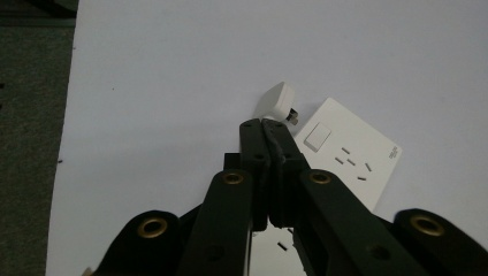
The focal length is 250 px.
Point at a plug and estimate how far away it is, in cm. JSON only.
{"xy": [276, 100], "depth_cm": 21.7}
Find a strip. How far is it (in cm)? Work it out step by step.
Location: (345, 155)
Edges: (306, 121), (387, 180)
Size in the image = √((387 − 306)² + (180 − 121)²) = 100 px
True size ≈ 8.4 cm
Depth = focal length × true size / size in the image = 250 × 8.4 / 100 = 21.0 cm
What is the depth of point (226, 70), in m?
0.26
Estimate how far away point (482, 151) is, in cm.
27.2
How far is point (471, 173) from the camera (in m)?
0.26
